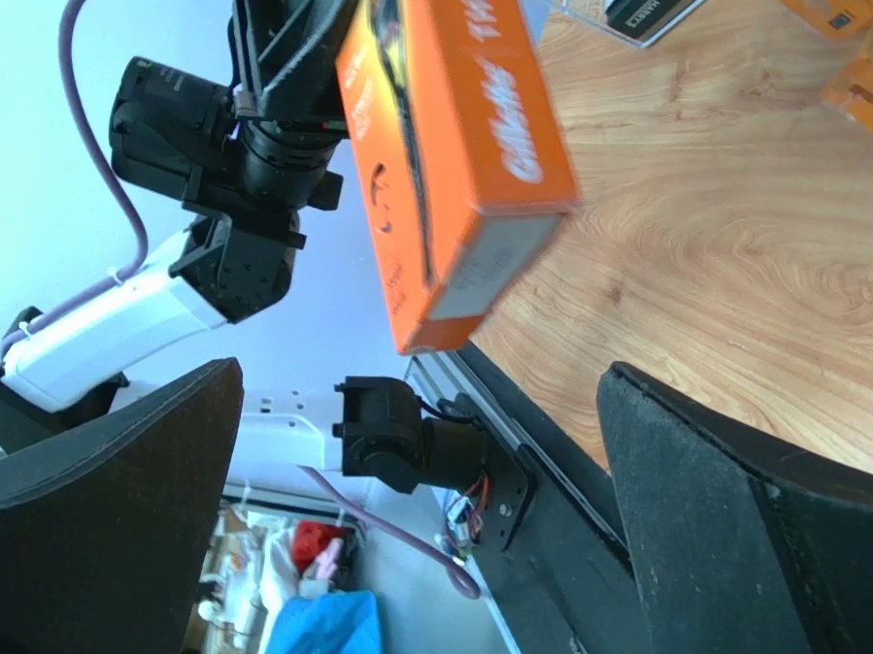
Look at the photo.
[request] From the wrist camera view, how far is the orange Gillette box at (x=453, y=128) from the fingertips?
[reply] 5.7 cm
